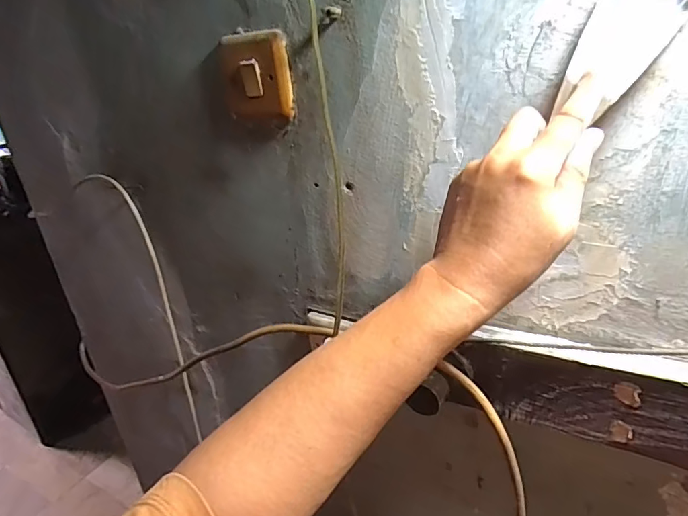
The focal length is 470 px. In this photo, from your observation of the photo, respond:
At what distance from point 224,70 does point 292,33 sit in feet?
0.29

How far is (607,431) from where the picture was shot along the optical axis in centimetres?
38.6

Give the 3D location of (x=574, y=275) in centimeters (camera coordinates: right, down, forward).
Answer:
(18.6, 1.4, 37.7)

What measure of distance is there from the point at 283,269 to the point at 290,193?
10.2 centimetres

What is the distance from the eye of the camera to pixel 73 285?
93.3 centimetres

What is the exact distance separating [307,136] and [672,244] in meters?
0.32

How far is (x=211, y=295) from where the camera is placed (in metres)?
0.68

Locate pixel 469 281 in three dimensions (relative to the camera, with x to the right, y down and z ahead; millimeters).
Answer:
(78, 14, 289)

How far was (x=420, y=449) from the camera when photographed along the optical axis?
56.9 centimetres

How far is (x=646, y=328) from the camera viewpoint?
1.190 feet

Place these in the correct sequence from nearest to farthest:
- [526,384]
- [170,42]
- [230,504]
[230,504] < [526,384] < [170,42]

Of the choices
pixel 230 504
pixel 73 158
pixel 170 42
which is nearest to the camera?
pixel 230 504

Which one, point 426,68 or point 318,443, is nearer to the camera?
point 318,443

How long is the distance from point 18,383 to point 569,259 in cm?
278.5

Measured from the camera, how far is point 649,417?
0.36 m

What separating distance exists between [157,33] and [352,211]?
32.5cm

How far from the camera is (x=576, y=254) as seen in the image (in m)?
0.37

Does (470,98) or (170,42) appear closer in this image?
(470,98)

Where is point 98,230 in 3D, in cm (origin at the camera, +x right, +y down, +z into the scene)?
(-41.9, -4.6, 79.4)

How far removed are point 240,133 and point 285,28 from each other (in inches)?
4.92

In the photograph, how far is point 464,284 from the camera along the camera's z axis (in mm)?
290

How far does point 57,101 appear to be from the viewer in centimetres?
69.5

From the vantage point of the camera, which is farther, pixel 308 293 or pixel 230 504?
pixel 308 293
